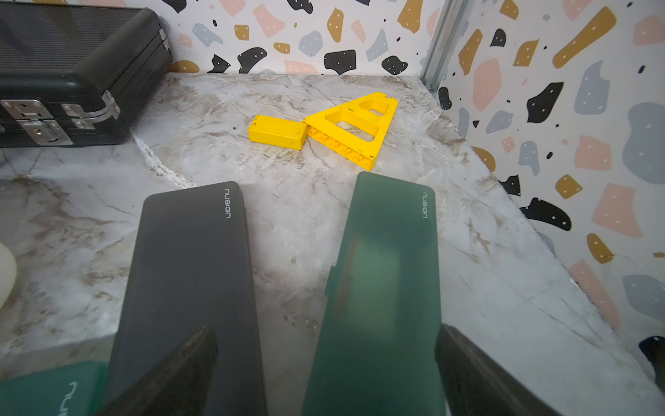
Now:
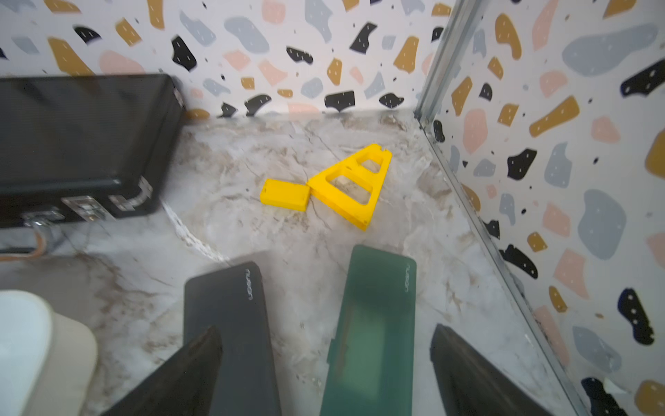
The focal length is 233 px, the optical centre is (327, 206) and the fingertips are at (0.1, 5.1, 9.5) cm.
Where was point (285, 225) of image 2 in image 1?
[276, 162]
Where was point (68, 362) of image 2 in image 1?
out of view
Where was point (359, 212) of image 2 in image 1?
[364, 148]
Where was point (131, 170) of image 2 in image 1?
[93, 77]
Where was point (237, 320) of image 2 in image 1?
[208, 240]
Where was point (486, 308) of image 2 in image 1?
[520, 250]
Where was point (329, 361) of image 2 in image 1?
[327, 294]
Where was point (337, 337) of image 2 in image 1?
[338, 265]
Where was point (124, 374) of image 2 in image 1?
[49, 308]
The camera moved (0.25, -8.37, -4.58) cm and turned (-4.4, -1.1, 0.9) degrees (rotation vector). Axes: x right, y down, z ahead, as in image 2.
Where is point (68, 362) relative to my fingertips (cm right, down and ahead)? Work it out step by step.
In image 1: out of view, so can't triangulate
Depth ≈ 17.0 cm
Right of the camera ≈ -19.0 cm
Down from the camera ≈ 10.6 cm
From the fingertips = (right, down, depth) - fingertips = (-19.0, 10.6, 17.0) - (0.1, 5.1, 9.5) = (-19.1, 5.5, 7.5) cm
If I closed now, would that point be between the fingertips? no
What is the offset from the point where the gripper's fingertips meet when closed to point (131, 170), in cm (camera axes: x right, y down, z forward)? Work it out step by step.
In image 1: (93, 77)
Lens distortion: small
With the camera's turn undone = (93, 77) rotated by (4.4, 1.1, -0.9) degrees = (89, 59)
Disparity in y = 59 - 170 = -111 px
Pixels from centre = 59 - 206 = -147 px
Depth = (focal length · move down - pixels from centre · move ahead) / disparity = (233 · (-8.37) - (-147) · (-4.58)) / (-111) = (-1950.21 - 673.26) / (-111) = -2623.47 / (-111) = 23.6 cm
Right of the camera ≈ -19.9 cm
Down from the camera ≈ -3.5 cm
From the fingertips = (right, down, depth) - fingertips = (-19.9, -3.5, 23.6) - (0.1, 5.1, 9.5) = (-20.0, -8.6, 14.1) cm
If I closed now, would that point be between the fingertips? no
